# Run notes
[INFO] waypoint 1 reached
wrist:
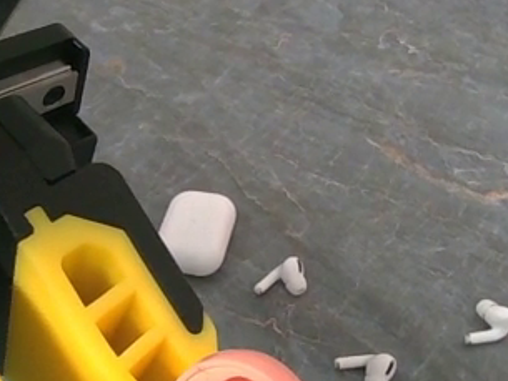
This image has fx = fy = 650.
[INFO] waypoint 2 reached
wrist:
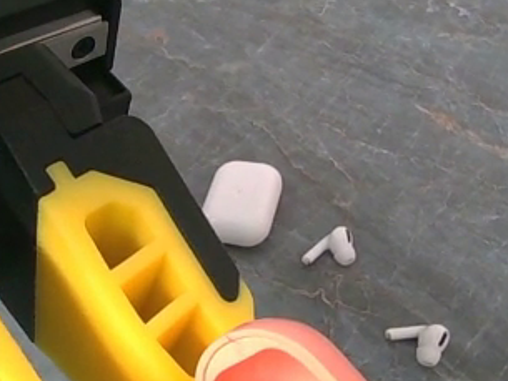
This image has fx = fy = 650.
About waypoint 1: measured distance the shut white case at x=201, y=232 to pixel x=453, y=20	32.0 cm
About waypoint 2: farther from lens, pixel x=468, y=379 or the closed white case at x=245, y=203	the closed white case at x=245, y=203
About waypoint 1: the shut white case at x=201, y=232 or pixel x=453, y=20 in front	the shut white case at x=201, y=232
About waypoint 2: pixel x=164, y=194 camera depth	11.8 cm
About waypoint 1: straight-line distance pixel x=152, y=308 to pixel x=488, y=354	29.6 cm
